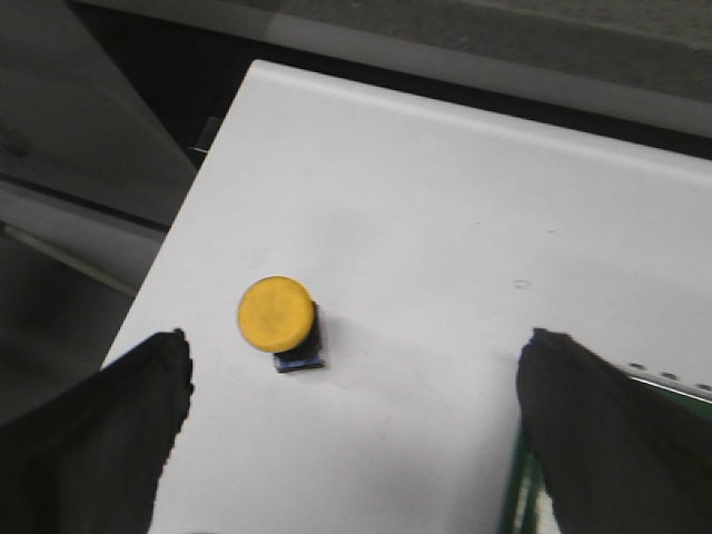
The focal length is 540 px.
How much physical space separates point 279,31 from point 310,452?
28.7cm

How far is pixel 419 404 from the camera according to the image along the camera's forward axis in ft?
1.03

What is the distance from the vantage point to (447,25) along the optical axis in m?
0.32

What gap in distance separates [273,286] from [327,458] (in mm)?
109

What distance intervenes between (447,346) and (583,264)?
0.10 m

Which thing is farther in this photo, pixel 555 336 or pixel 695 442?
pixel 555 336

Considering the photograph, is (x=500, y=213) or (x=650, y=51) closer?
(x=650, y=51)

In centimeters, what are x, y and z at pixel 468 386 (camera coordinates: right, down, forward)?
(6.4, 8.3, 31.4)

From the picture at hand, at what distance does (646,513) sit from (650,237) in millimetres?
302

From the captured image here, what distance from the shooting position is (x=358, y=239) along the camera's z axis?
35.7 cm

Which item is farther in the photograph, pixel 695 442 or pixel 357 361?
pixel 357 361

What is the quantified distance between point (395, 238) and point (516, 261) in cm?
7.7

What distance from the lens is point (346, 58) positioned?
0.40 meters

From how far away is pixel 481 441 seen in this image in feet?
0.99

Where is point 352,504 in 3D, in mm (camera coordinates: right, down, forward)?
(-3, 142, 297)

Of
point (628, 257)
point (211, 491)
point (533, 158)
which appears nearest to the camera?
point (211, 491)

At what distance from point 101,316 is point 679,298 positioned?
1.11m

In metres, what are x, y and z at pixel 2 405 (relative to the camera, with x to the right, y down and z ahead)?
(-0.705, 0.324, 1.093)

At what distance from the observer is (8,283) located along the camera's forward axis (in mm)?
1209

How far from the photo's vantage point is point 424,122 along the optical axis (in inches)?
15.19

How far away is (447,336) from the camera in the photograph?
0.33m

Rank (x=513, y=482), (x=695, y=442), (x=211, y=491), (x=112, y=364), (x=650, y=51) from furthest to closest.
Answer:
(x=211, y=491)
(x=650, y=51)
(x=513, y=482)
(x=112, y=364)
(x=695, y=442)

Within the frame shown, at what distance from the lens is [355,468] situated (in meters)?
0.30
